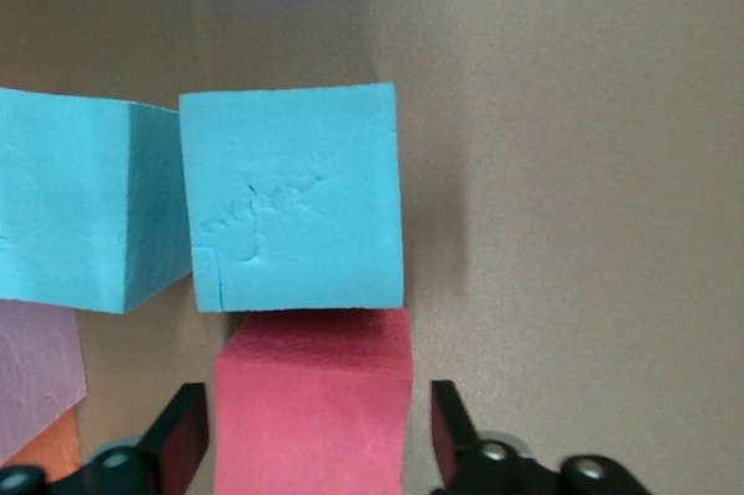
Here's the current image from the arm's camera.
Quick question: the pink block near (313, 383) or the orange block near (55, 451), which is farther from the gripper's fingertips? The orange block.
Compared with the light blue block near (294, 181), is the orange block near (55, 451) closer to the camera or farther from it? Farther.
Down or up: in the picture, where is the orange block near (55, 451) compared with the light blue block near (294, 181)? Down.
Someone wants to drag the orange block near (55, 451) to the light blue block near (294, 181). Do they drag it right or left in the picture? Right.
